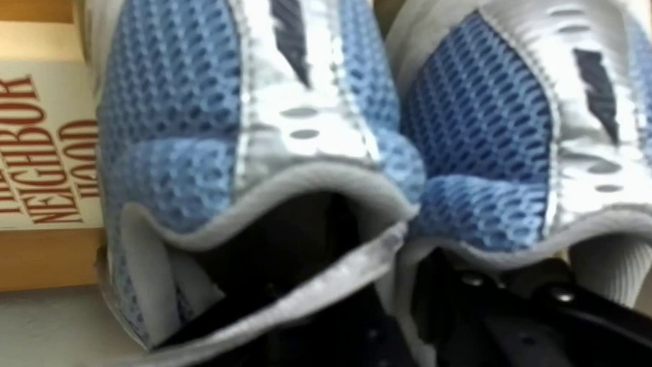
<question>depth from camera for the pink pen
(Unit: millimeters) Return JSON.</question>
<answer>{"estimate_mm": null}</answer>
